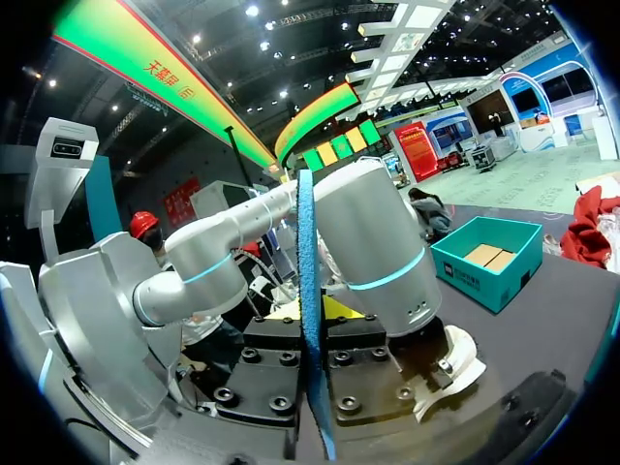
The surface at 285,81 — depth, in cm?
approximately 570.1cm
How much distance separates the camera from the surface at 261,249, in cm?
approximately 266.1cm
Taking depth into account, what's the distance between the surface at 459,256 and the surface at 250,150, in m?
approximately 7.839m
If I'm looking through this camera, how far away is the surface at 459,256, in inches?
approximately 28.1in
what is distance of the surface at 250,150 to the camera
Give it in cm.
approximately 729.8cm
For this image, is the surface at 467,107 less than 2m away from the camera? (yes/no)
no
